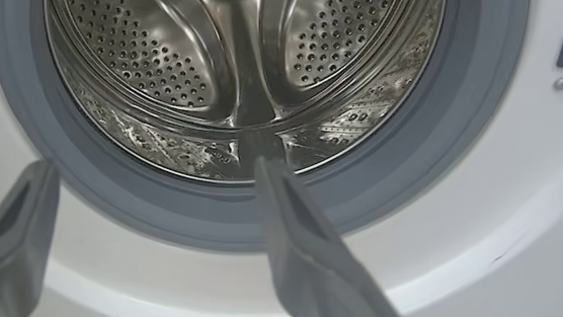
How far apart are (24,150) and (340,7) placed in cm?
49.6

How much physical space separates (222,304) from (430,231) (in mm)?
179

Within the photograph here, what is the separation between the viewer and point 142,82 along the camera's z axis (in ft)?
2.409

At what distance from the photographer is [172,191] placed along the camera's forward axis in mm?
429

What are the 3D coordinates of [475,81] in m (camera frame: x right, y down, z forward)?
(0.122, -0.050, 0.355)

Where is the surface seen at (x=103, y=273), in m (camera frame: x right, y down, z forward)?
(-0.151, 0.101, 0.413)

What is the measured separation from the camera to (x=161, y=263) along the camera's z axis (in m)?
0.415

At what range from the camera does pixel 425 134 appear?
0.383 metres

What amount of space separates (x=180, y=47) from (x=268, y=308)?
415mm

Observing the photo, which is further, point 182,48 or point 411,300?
point 182,48

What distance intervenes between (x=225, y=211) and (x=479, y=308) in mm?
211

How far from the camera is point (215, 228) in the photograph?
0.402 metres

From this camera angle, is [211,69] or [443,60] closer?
[443,60]

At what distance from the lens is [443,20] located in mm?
378

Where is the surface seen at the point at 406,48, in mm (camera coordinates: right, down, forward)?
(160, -146, 706)

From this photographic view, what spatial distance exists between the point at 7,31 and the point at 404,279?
357 millimetres

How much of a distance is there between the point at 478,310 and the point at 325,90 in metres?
0.400

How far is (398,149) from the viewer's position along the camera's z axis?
0.403 m

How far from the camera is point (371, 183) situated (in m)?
0.399

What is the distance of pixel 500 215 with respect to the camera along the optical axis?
0.413 m
